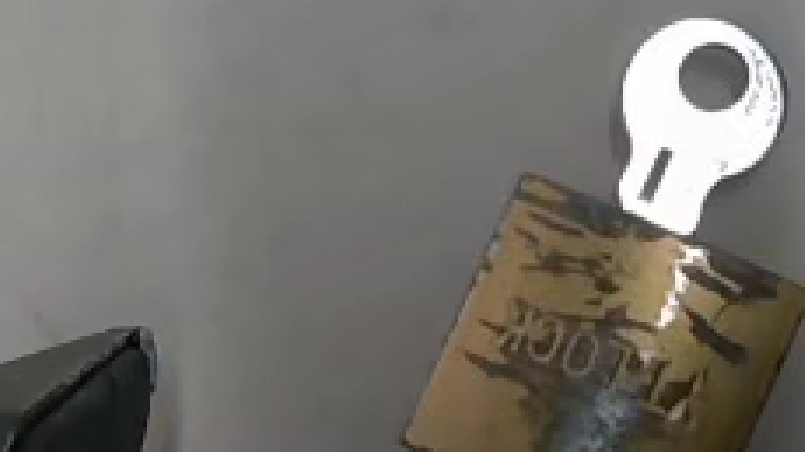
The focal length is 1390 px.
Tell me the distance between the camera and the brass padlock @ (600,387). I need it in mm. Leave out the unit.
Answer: 96
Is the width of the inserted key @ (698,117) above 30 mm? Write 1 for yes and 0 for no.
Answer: 0
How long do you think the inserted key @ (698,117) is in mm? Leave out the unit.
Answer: 16
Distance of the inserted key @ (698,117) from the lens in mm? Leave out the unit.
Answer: 102
